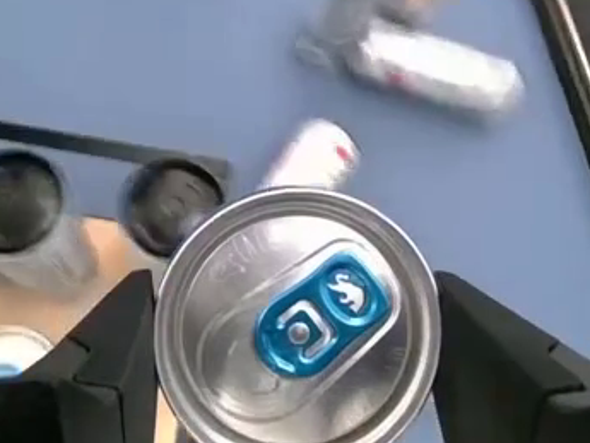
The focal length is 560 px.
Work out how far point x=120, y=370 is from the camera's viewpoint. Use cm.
Approximately 6.9 centimetres.
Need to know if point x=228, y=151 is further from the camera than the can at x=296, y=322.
yes
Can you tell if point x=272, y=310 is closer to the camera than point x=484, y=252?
yes
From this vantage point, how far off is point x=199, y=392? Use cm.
It's 9.5 centimetres away.
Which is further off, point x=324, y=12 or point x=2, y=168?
Point x=324, y=12 is the more distant one.
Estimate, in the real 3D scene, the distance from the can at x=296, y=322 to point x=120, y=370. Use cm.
Just about 3.6 centimetres.
